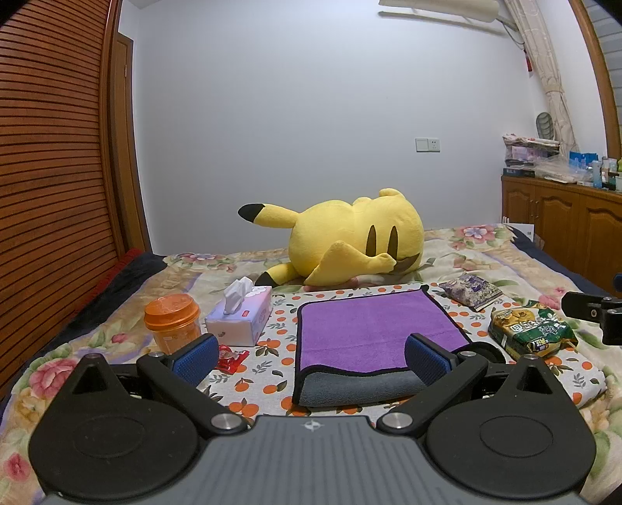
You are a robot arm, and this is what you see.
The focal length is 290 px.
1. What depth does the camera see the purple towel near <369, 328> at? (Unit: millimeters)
509 mm
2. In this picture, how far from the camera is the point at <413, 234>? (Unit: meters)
0.738 m
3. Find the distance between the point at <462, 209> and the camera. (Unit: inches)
69.3 in
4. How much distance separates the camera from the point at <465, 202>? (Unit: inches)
68.7 in
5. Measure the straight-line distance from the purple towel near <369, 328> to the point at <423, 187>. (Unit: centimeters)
150.3 cm
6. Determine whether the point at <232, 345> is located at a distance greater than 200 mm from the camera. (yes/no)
yes
